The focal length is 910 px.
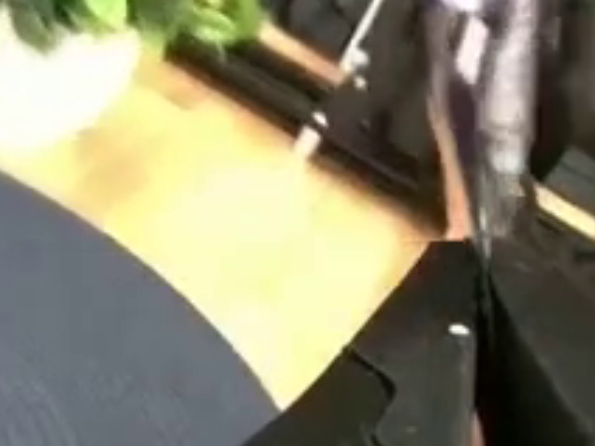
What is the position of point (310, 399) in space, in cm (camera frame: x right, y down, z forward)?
(0.1, 1.3, 6.9)

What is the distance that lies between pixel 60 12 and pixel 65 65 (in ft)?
0.105

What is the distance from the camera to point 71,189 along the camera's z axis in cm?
40.9

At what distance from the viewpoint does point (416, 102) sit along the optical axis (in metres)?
0.562

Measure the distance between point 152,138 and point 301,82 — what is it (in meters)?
0.159

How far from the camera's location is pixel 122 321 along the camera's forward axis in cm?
34.8

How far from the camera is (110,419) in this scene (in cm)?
30.7

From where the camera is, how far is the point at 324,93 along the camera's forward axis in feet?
1.999

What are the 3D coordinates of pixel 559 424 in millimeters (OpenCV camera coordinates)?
(20, 16, 71)

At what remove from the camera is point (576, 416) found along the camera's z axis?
0.066 m

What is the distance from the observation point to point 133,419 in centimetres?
31.1

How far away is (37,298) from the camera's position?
338 millimetres

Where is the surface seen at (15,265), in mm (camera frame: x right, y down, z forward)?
(-102, 14, 346)

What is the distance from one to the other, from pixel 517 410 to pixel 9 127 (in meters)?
0.362

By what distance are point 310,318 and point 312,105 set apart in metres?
0.210

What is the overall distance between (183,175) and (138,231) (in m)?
0.066

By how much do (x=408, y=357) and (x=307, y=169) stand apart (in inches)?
18.34

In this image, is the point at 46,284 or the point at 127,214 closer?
the point at 46,284

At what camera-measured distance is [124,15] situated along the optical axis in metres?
0.340
